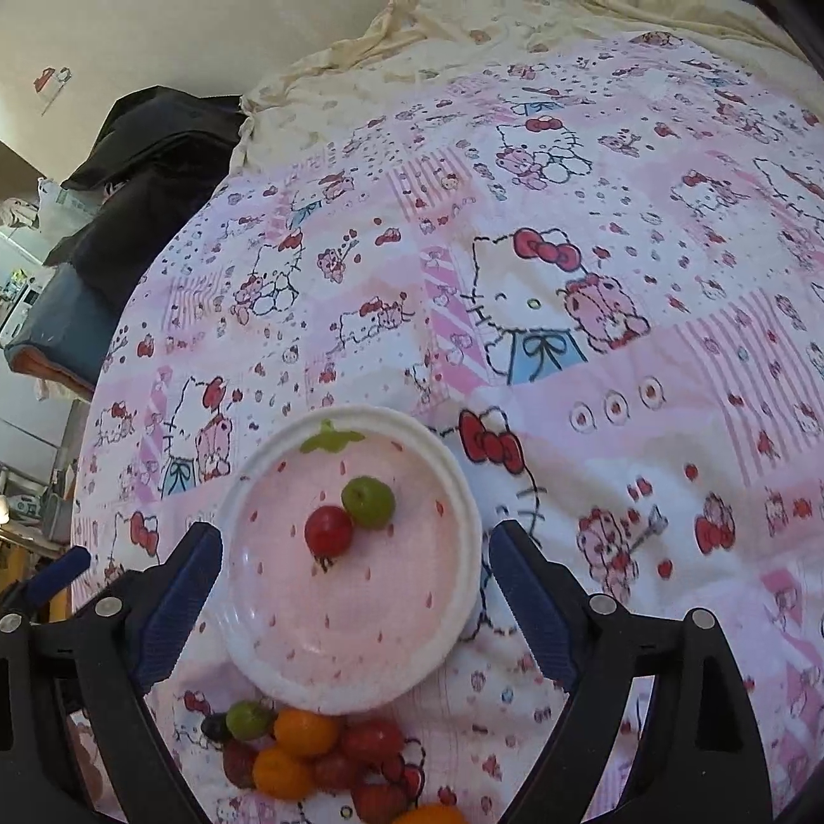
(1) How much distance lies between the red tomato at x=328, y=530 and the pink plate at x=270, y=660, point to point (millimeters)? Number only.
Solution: 100
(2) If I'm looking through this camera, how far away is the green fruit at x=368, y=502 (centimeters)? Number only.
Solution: 22.8
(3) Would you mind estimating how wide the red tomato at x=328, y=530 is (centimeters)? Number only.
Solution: 3.1
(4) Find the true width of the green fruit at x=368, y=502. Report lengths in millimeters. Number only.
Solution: 34
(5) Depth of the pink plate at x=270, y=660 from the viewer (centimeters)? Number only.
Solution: 22.0
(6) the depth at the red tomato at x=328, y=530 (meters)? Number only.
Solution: 0.233
